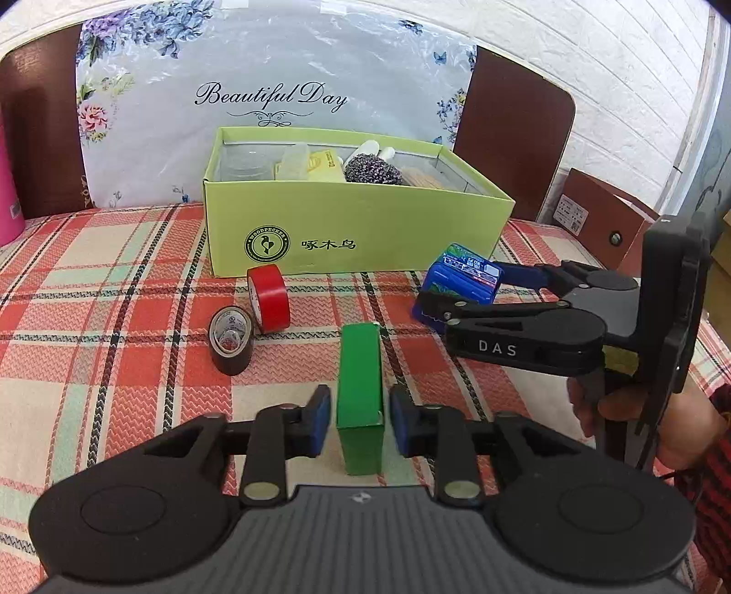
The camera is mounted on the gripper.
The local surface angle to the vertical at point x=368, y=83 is 4 deg.
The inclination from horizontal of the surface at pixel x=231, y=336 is 4 deg.
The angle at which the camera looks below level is 41 deg.
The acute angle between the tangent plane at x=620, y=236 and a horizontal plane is 89 deg.
